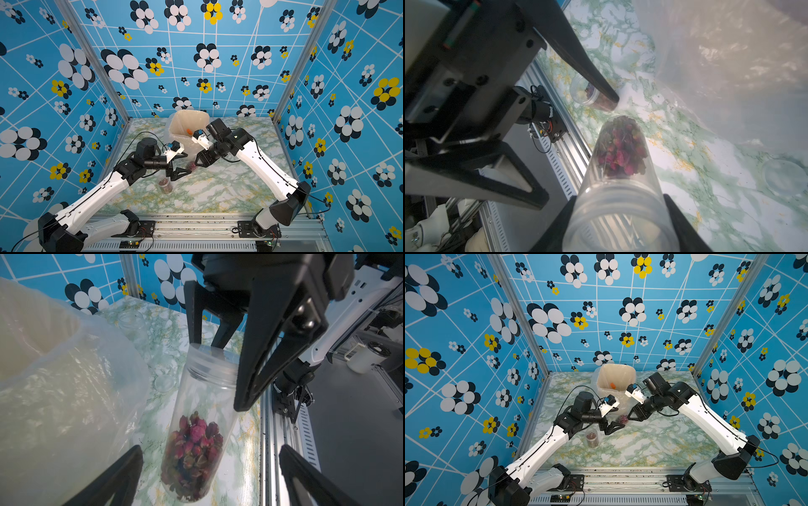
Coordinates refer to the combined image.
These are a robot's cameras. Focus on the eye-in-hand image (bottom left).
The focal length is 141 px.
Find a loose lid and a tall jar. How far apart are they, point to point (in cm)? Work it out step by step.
Loose lid: pixel (164, 384), depth ≈ 43.3 cm
Tall jar: pixel (203, 406), depth ≈ 10.8 cm
Difference across the image ≈ 13.1 cm
Depth difference = 43.3 - 10.8 = 32.5 cm
Total distance = √(difference across the image² + depth difference²) = √(13.1² + 32.5²) = 35.0 cm
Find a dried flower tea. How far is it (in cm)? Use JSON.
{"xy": [194, 450], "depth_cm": 11.9}
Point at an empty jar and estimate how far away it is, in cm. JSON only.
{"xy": [130, 322], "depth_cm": 59.6}
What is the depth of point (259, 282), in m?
0.08
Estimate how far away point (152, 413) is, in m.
0.37
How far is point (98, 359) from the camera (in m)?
0.13
